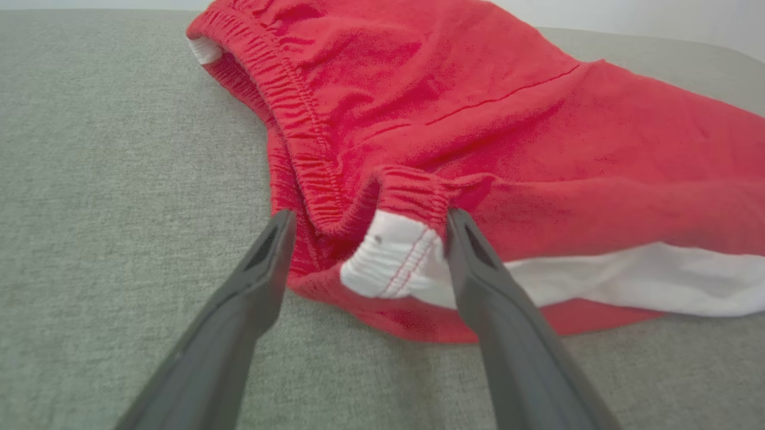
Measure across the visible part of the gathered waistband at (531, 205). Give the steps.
Real size ≈ 30.3 cm
Edges: (192, 51), (764, 311)
Apparent size = √((764 − 192)² + (311 − 51)²) = 628 px
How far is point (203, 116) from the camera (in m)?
0.193
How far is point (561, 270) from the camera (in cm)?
14.5
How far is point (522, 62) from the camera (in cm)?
21.7
